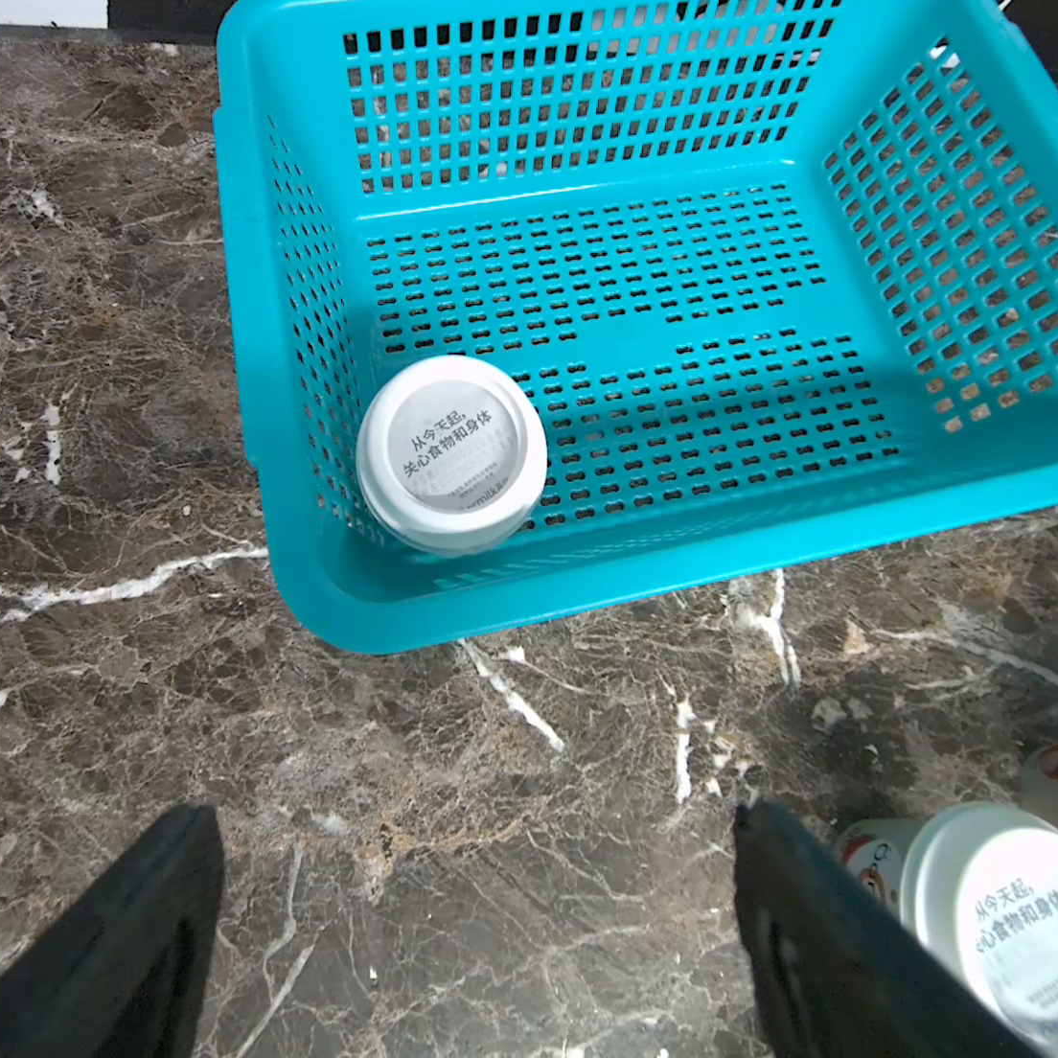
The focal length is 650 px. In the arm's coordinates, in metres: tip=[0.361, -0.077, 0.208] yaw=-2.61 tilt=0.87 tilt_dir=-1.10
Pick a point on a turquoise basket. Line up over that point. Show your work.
Turquoise basket: at (566, 87)
Where the gripper would land: (443, 780)
Offset right in the image ≈ 0.056 m
Offset up in the image ≈ 0.303 m
Image right, in the arm's axes = (cos(yaw), sin(yaw)) = (cos(-2.61), sin(-2.61)) = (-0.862, -0.507)
Image up, in the arm's axes = (-sin(yaw), cos(yaw)) = (0.507, -0.862)
Move = offset right * image right + offset up * image up = 0.056 * (-0.862, -0.507) + 0.303 * (0.507, -0.862) = (0.105, -0.290) m
New position = tip + move = (0.361, -0.077) + (0.105, -0.290) = (0.466, -0.367) m
Length of the move = sqrt(0.105^2 + (-0.290)^2) = 0.308 m
Lined up before moving (within 0.02 m)? 0.308 >= 0.02, so no
